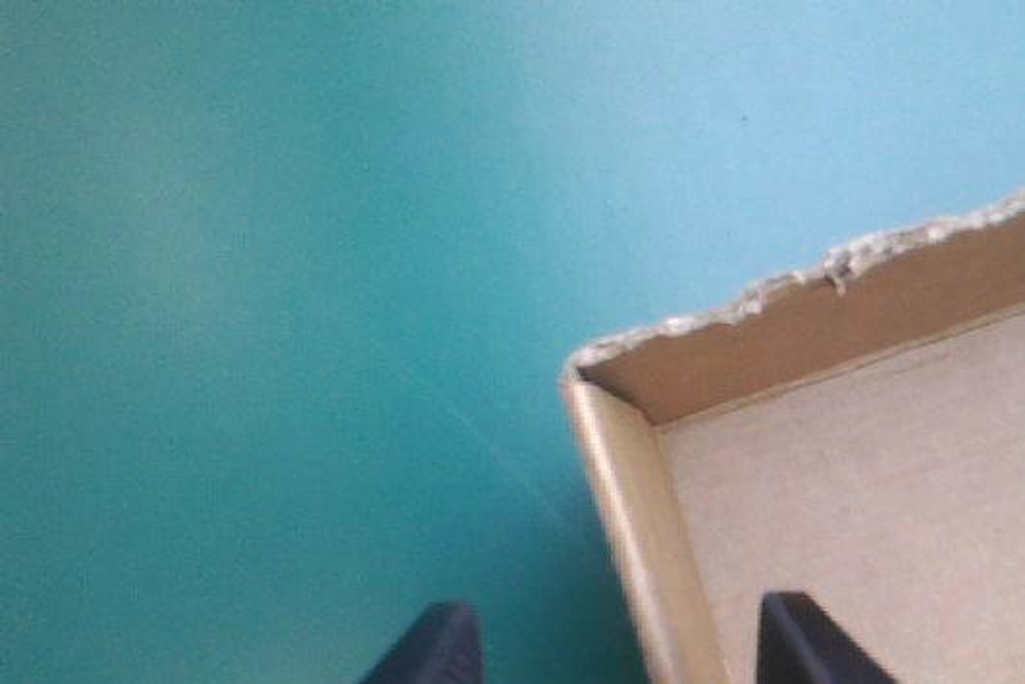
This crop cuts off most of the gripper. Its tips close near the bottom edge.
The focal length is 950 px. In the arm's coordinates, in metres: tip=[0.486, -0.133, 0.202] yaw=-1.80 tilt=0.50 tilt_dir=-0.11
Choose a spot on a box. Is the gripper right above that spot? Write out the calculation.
Box: at (956, 432)
Where the gripper would land: (648, 605)
Offset right in the picture: about 0.073 m
Offset up in the picture: about 0.039 m
Picture right, in the arm's axes = (cos(yaw), sin(yaw)) = (cos(-1.80), sin(-1.80)) = (-0.227, -0.974)
Picture up, in the arm's axes = (-sin(yaw), cos(yaw)) = (0.974, -0.227)
Move = offset right * picture right + offset up * picture up = 0.073 * (-0.227, -0.974) + 0.039 * (0.974, -0.227) = (0.021, -0.080) m
Goal = tip + move = (0.486, -0.133) + (0.021, -0.080) = (0.507, -0.213) m
Distance to move = sqrt(0.021^2 + (-0.080)^2) = 0.083 m
Lined up (within 0.02 m)? 0.083 >= 0.02, so no
